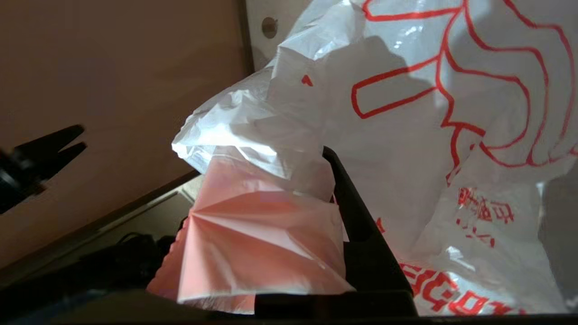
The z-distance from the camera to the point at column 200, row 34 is 0.790 m.
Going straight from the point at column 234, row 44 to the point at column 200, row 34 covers 0.122 m.
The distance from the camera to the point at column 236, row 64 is 0.903 m.
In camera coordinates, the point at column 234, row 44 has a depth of 0.886 m.
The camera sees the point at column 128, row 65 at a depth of 0.655 m.
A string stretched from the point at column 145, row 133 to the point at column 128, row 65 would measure 0.158 m.
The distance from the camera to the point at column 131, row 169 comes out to 0.699 m.
